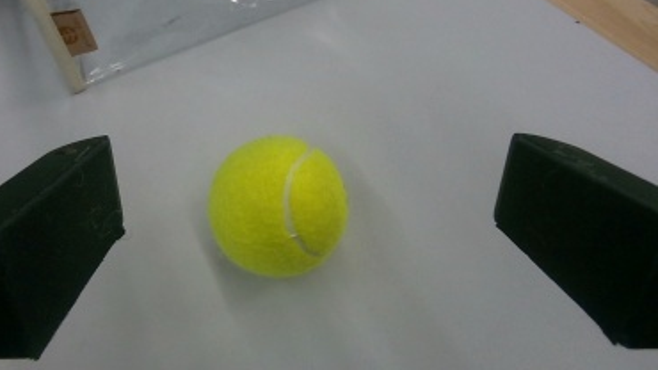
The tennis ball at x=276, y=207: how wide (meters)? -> about 0.061 m
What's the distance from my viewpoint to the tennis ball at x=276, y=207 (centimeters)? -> about 15.6 cm
